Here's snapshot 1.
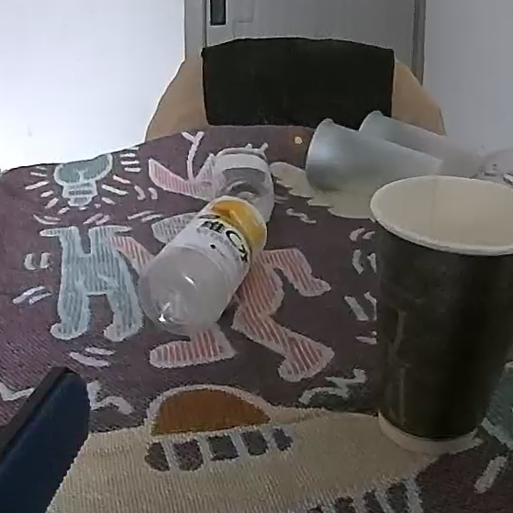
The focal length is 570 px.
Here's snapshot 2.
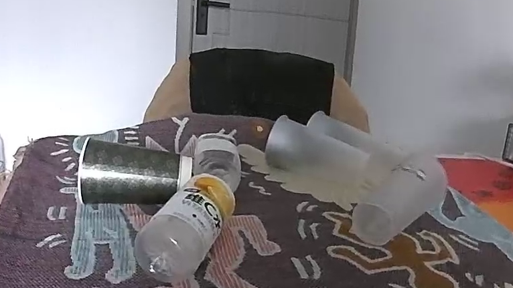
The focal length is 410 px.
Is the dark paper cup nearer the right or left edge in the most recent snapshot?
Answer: left
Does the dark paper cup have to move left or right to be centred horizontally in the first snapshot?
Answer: left
